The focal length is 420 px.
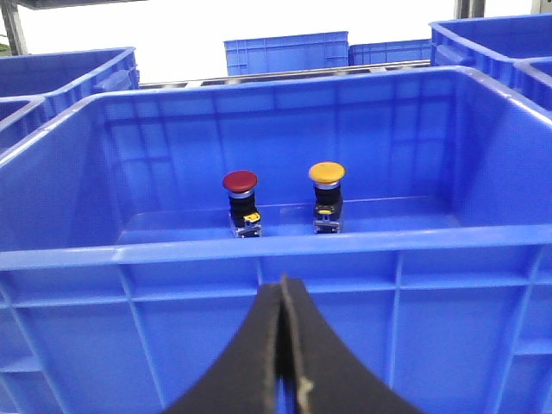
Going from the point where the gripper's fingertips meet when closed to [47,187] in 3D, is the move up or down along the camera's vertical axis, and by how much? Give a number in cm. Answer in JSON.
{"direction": "up", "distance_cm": 4.1}

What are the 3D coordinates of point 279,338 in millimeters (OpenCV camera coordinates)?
(0, 29, 88)

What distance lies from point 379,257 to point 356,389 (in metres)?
0.143

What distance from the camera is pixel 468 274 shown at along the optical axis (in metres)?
0.211

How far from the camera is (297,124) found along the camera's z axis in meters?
0.485

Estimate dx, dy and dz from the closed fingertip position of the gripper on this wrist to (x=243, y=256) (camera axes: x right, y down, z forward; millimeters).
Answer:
(-17, -4, 82)

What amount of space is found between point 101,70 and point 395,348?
56.3 cm

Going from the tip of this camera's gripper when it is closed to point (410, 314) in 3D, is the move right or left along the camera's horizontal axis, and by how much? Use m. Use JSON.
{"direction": "right", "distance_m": 0.068}

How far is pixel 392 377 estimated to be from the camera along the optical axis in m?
0.244

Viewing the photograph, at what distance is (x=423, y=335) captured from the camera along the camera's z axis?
0.231 m

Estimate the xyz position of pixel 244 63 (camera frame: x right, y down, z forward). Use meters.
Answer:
(-0.114, -0.443, 1.395)

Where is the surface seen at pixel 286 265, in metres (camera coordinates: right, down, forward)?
(0.004, 0.033, 0.207)

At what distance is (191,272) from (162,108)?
0.316 metres

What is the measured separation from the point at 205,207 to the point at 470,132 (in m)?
0.318

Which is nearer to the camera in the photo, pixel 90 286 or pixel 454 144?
pixel 90 286

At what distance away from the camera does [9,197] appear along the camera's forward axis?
0.327m

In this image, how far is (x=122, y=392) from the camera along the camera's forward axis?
0.258 meters

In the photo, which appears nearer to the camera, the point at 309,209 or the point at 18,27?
the point at 309,209

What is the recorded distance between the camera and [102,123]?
0.481 metres

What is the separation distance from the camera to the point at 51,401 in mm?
263

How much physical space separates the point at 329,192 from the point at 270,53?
105.1 centimetres

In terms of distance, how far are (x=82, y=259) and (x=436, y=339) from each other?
19.0cm

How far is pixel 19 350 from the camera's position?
0.240m

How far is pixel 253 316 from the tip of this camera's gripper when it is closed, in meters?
0.025

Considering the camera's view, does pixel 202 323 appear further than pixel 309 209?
No

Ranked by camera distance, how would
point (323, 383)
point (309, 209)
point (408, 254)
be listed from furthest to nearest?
point (309, 209) > point (408, 254) > point (323, 383)

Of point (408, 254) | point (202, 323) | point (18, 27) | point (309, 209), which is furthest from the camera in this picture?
point (18, 27)
